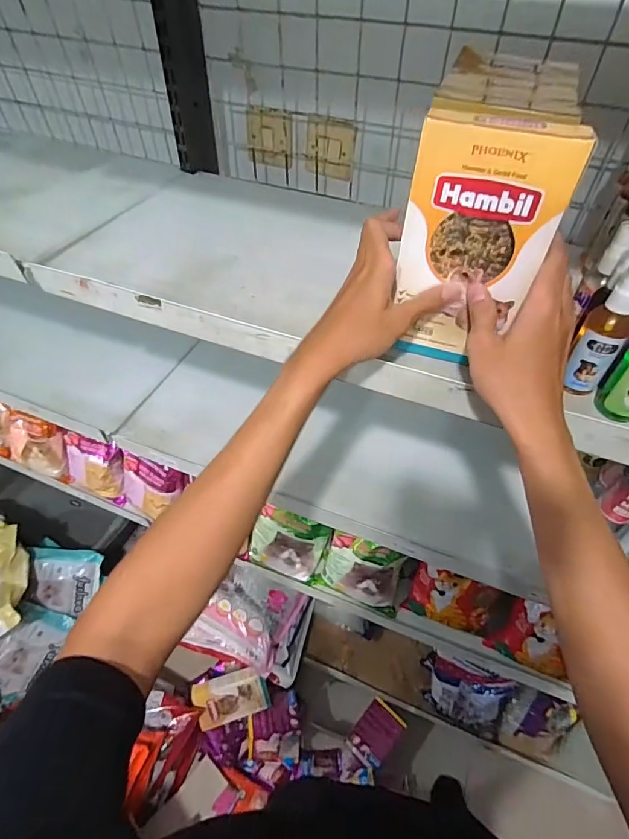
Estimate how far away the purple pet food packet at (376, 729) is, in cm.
119.2
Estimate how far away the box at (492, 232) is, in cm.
36.3
